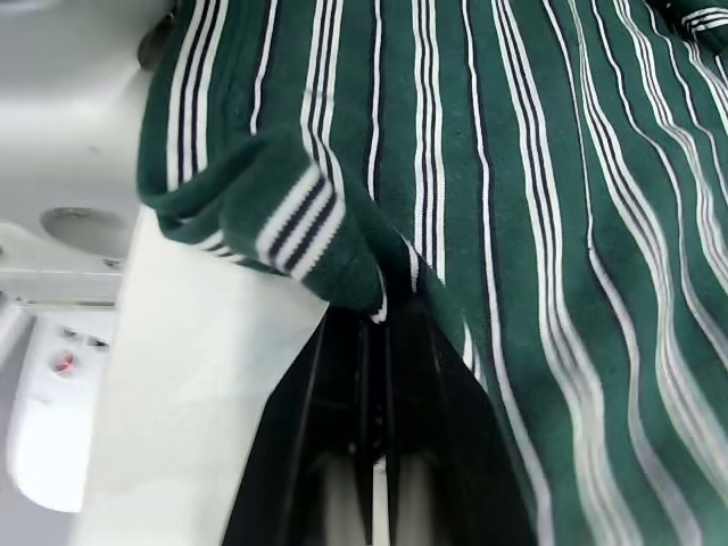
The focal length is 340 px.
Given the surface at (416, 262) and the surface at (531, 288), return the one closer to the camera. the surface at (416, 262)
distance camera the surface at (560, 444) 105 millimeters
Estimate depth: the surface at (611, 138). 157 millimeters
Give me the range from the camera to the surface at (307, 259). 70 millimeters
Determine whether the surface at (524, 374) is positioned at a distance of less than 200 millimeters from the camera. yes
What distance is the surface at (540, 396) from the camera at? 106 millimeters
